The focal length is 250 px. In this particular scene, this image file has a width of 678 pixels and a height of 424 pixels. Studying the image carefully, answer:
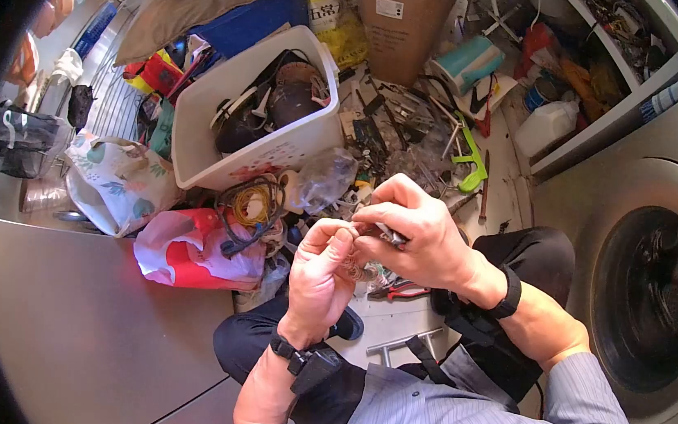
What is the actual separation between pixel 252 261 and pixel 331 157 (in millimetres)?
382

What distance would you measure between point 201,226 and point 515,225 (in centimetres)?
90.3

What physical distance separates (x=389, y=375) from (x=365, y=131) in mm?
747

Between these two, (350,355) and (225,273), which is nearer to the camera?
(225,273)

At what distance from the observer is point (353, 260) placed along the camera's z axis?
283mm

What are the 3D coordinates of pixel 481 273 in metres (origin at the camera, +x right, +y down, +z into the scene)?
(0.153, 0.065, 0.235)

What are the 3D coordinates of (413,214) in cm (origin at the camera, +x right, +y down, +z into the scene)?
(6.8, 0.2, 22.7)

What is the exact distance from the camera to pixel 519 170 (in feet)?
2.36

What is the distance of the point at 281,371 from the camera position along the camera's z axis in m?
0.26

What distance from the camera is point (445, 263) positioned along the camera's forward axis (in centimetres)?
22.2

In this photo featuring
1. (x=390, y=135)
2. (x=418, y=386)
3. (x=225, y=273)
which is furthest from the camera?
(x=390, y=135)

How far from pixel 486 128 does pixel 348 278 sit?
2.492 ft

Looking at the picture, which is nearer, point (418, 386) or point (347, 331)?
point (418, 386)

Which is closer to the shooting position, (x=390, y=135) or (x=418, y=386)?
(x=418, y=386)

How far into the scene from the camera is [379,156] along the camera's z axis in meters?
0.78

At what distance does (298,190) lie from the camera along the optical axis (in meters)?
0.67

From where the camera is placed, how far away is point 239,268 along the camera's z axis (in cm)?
61.0

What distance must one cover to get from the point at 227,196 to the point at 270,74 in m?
0.44

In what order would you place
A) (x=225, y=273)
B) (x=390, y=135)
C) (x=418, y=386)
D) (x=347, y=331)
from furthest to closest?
(x=390, y=135)
(x=347, y=331)
(x=225, y=273)
(x=418, y=386)

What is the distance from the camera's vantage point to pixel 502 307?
0.738 feet

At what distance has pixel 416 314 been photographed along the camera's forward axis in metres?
0.73

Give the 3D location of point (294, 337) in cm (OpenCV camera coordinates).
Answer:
(-5.4, 14.5, 26.7)

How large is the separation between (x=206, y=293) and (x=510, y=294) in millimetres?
858
